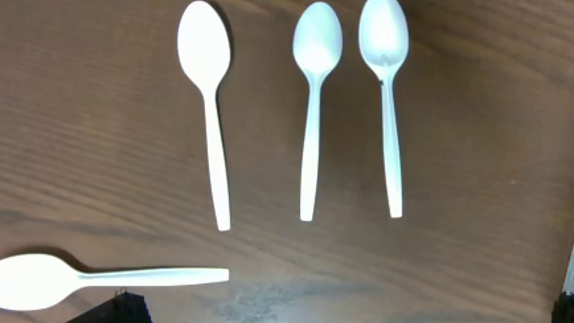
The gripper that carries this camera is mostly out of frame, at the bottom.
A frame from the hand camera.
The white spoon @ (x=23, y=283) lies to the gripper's left.
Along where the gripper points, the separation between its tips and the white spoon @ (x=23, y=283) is 161mm.
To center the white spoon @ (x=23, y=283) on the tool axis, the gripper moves 227mm left and 134mm down.
